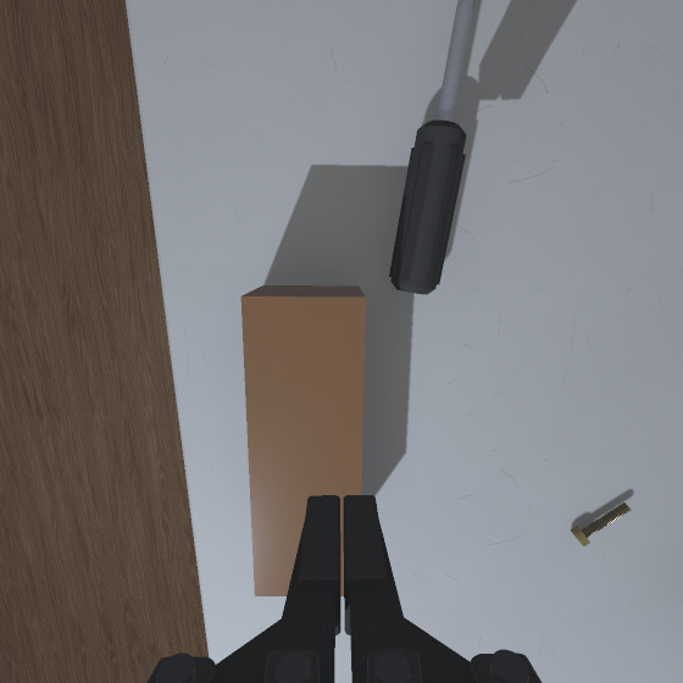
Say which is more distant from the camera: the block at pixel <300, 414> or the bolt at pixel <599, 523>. Looks like the bolt.
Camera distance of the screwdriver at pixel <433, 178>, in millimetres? I'd say 160 millimetres.
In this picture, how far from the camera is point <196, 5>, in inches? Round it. Roughly 6 inches.
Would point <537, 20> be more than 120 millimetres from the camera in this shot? Yes.
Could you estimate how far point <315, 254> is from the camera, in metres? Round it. It's about 0.19 metres away.
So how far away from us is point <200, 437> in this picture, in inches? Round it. 8 inches, roughly.
